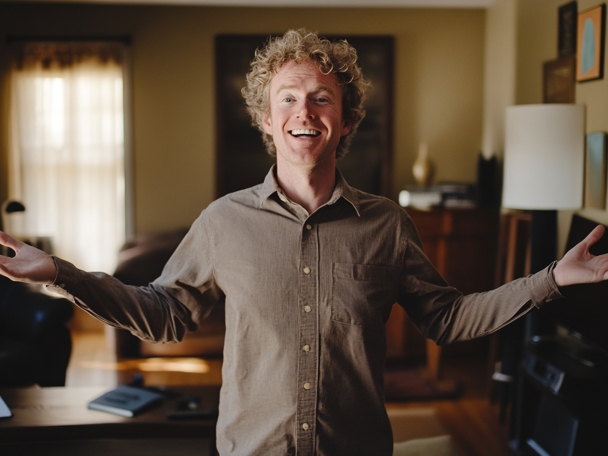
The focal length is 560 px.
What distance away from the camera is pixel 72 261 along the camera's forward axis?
4.61 metres

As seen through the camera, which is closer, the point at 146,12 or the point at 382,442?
the point at 382,442

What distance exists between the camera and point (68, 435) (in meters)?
2.07

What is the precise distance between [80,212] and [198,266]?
3631mm

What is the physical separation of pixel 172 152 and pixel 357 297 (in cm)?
368

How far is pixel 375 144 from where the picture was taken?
15.3 feet

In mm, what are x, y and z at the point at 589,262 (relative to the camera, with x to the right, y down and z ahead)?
(631, 76, 1250)

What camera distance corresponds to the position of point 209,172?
15.4 feet

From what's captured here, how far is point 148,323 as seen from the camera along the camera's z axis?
130cm

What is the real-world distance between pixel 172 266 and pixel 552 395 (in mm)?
1729

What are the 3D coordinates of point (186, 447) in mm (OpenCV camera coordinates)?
(-485, 906, 2323)

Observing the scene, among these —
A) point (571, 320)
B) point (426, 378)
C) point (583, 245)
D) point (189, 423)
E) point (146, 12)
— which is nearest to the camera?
point (583, 245)

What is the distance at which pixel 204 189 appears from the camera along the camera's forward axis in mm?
4701

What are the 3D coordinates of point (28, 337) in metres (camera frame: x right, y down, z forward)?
(-1.50, 0.60, 3.06)

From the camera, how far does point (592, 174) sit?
2762mm

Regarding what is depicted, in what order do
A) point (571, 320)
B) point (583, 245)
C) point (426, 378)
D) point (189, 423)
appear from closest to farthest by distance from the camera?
1. point (583, 245)
2. point (189, 423)
3. point (571, 320)
4. point (426, 378)

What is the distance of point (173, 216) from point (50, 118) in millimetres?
1261

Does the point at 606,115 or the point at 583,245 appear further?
the point at 606,115

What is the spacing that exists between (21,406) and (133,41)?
10.6ft

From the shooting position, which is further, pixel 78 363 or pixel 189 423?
pixel 78 363

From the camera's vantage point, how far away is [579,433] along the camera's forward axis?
2.13m

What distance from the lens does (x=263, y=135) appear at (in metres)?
1.66

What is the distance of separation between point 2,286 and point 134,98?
194cm
